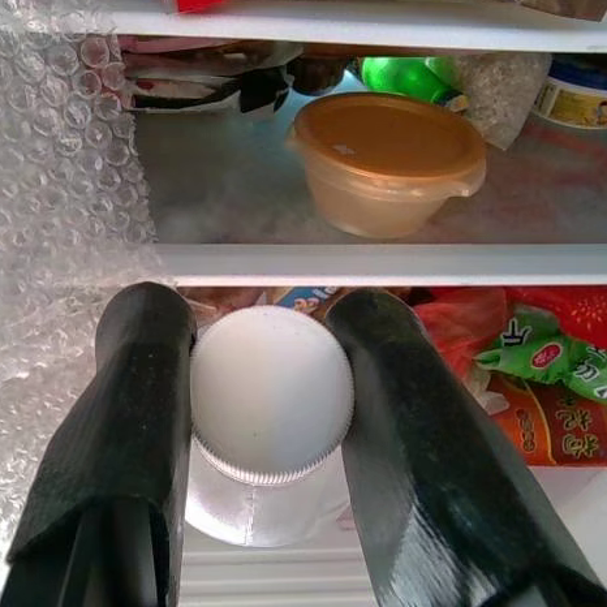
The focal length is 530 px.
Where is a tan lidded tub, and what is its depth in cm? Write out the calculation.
Pixel: (384, 158)
Opposite edges: (304, 165), (486, 165)
Size in the image = 486 - 304 = 182 px
True size: about 11.9 cm
Depth = focal length * true size / size in the image = 530 * 11.9 / 182 = 34.7 cm
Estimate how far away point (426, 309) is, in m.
0.465
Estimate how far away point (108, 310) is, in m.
0.100
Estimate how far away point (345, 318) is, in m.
0.093
